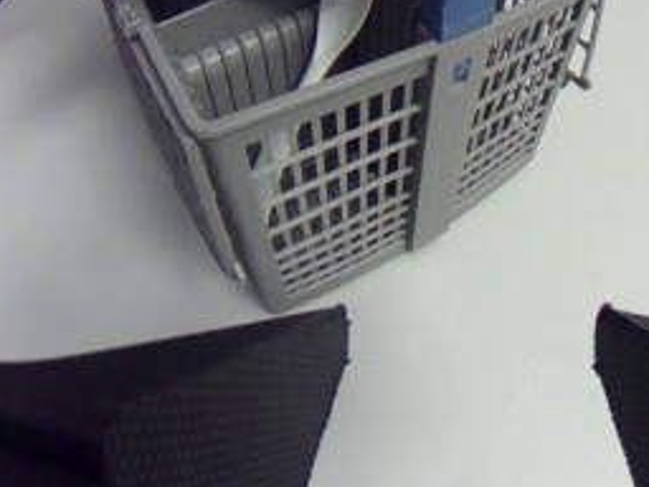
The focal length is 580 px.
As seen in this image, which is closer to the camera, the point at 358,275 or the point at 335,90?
the point at 335,90

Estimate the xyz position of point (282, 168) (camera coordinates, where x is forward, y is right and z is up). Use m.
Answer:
(0.158, -0.012, 0.020)

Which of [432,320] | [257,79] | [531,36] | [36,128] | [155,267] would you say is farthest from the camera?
[36,128]

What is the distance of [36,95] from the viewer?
310mm

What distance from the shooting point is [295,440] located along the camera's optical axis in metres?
0.097

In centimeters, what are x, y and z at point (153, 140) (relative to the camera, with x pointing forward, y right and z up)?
(28.5, -9.0, 4.9)

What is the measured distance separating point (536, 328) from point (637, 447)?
0.459 ft

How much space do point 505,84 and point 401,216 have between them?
0.207 ft

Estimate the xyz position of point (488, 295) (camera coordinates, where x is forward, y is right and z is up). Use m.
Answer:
(0.231, 0.067, -0.022)

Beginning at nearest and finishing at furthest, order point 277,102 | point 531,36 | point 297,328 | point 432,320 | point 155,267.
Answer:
point 297,328
point 277,102
point 531,36
point 432,320
point 155,267

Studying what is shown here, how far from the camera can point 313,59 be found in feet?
0.611

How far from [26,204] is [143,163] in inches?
2.70

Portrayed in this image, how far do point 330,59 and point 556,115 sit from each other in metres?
0.151

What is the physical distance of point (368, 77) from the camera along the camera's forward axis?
0.142 m

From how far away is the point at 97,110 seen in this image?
0.299m

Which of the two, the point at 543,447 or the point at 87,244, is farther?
the point at 87,244

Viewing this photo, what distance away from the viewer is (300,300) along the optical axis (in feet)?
0.752

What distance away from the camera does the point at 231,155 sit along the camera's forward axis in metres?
0.143

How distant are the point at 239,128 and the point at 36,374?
8.8cm

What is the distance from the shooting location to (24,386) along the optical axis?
0.057 metres

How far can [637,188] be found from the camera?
25.1 cm

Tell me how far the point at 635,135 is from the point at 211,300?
8.90 inches
